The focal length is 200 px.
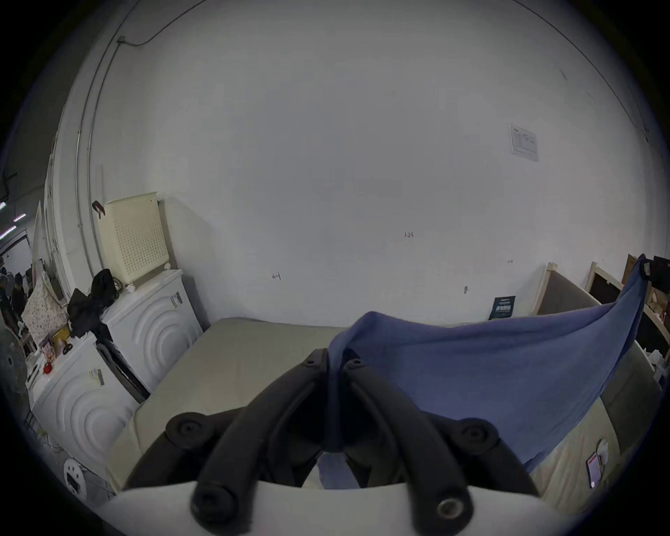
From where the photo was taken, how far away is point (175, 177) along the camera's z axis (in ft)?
2.697

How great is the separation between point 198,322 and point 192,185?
0.821m

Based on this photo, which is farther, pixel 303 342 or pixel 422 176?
pixel 303 342

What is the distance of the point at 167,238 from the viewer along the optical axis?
0.949 m

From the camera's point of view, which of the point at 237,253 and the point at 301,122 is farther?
the point at 237,253

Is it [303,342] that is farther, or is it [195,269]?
[195,269]

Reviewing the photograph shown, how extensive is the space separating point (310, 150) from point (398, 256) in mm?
597

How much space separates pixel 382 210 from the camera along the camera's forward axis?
30.97 inches

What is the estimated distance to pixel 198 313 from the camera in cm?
117.0

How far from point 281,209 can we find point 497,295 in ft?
3.949

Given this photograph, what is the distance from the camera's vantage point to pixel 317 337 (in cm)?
91.8

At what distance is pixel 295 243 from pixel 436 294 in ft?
2.376

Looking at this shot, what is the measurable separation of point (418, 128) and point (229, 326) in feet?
4.392

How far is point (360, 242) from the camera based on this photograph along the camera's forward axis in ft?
2.785

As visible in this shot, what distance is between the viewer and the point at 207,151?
0.759 meters

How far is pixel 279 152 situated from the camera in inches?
29.25

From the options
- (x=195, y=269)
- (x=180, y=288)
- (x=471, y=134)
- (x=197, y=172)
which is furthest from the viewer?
(x=195, y=269)

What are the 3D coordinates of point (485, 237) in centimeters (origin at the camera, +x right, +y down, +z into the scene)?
(70.5, -15.0, 74.9)

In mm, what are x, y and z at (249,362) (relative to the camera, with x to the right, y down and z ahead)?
(-372, 404, 741)

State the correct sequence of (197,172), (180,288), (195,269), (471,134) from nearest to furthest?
1. (471,134)
2. (197,172)
3. (180,288)
4. (195,269)

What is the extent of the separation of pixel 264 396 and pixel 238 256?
40.16 inches

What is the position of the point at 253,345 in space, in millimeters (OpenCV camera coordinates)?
(-390, 365, 848)

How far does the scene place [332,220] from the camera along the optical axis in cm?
83.0
